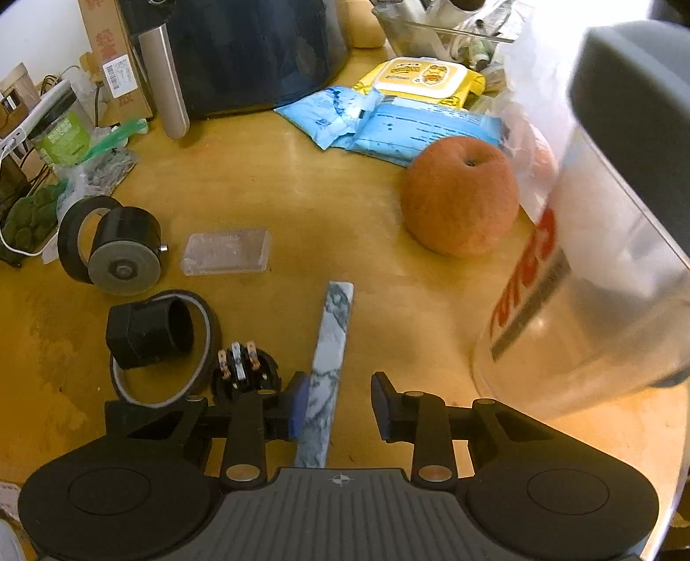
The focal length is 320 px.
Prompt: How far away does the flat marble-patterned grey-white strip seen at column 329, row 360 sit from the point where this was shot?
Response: 0.175 m

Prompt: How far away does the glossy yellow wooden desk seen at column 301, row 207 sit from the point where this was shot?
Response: 0.252 m

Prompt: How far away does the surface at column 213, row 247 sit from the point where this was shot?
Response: 0.231 m

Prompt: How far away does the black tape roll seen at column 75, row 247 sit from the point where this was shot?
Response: 0.185 m

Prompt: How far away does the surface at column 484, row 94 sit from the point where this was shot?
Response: 0.290 m

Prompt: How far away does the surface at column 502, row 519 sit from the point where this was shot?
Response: 0.038 m

